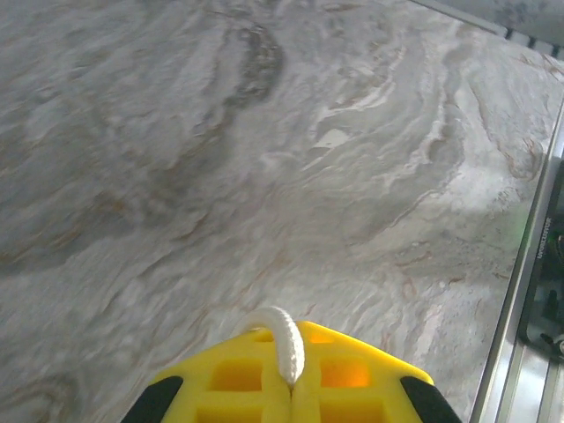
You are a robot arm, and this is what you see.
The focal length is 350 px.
the surface at (25, 262) distance from lens (inches) ... 11.7
the surface at (267, 332) vs the surface at (334, 301) farther ... surface at (334, 301)
estimated depth of the surface at (532, 382) (inches) ... 10.9
